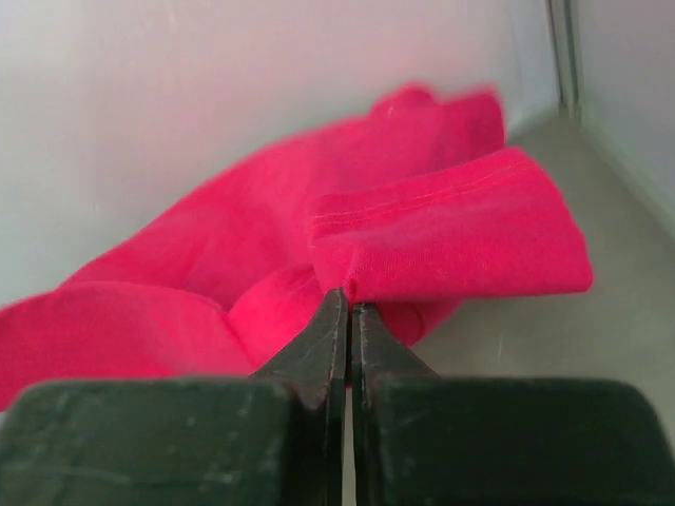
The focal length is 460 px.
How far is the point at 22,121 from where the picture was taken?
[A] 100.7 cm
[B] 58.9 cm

B

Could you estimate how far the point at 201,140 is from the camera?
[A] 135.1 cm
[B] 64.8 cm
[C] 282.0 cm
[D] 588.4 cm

B

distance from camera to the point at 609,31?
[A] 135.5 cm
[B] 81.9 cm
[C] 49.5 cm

C

